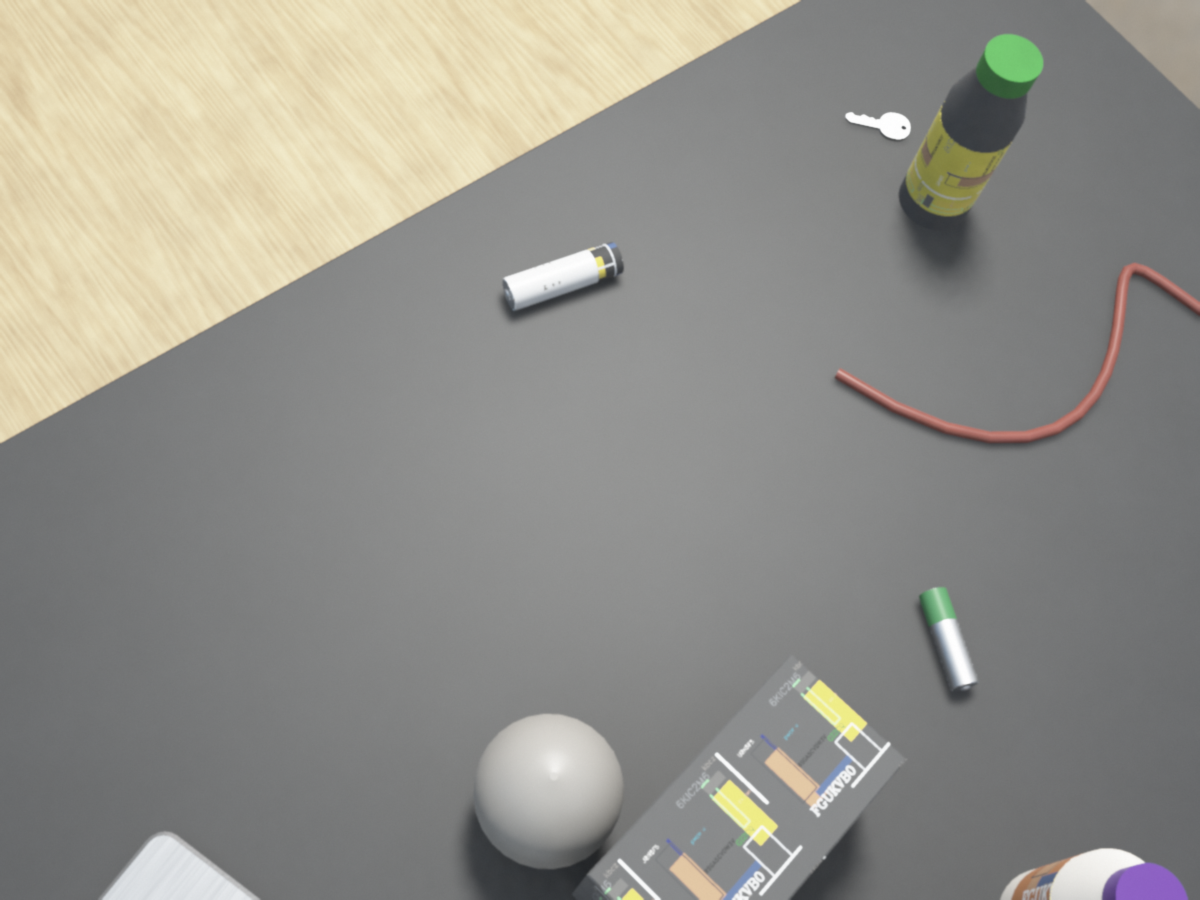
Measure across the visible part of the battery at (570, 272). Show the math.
Physical span ≈ 6.8 cm
Endpoints: (505, 295), (621, 255)
Span in the image = sqrt((621 - 505)^2 + (295 - 255)^2) = 123 px
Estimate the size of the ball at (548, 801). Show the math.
Physical span ≈ 6.5 cm
Endpoints: (548, 714), (548, 868)
Span in the image = 868 - 714 = 154 px
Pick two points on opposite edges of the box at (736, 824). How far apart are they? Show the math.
Physical span ≈ 6.6 cm
Endpoints: (681, 773), (801, 883)
Span in the image = sqrt((801 - 681)^2 + (883 - 773)^2) = 163 px
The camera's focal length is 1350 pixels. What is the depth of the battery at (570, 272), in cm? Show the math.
Depth = focal length * physical span / span in the image = 1350 * 6.8 / 123 = 74.6 cm
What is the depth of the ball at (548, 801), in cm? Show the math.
Depth = focal length * physical span / span in the image = 1350 * 6.5 / 154 = 57.0 cm
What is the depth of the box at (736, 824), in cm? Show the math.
Depth = focal length * physical span / span in the image = 1350 * 6.6 / 163 = 54.7 cm
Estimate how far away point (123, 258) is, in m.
1.47
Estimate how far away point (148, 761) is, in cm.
62.0
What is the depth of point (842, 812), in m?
0.57
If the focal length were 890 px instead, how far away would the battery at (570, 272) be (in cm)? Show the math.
Depth = focal length * physical span / span in the image = 890 * 6.8 / 123 = 49.2 cm
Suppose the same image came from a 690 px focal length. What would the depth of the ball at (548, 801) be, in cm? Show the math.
Depth = focal length * physical span / span in the image = 690 * 6.5 / 154 = 29.1 cm
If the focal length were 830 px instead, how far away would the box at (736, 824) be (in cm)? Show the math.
Depth = focal length * physical span / span in the image = 830 * 6.6 / 163 = 33.6 cm
